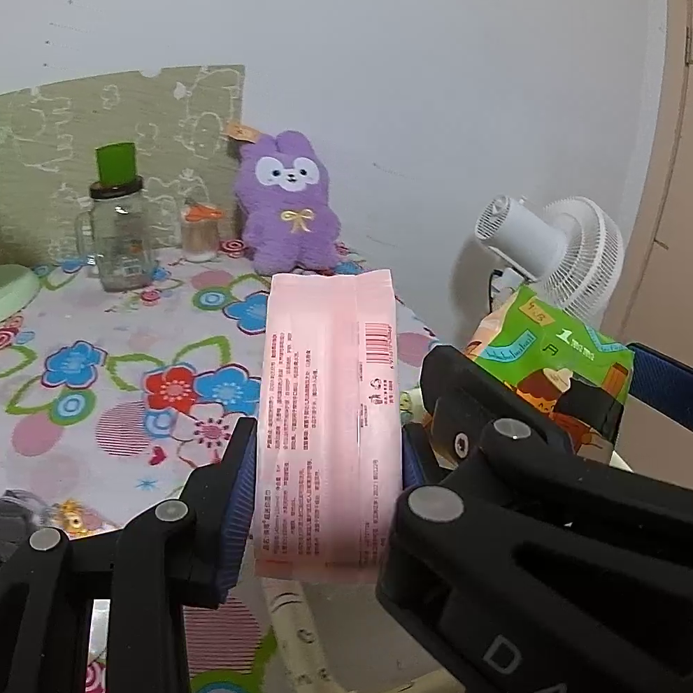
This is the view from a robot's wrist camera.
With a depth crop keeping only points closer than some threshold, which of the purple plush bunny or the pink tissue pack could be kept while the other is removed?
The pink tissue pack.

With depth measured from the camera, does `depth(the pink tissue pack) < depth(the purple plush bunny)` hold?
Yes.

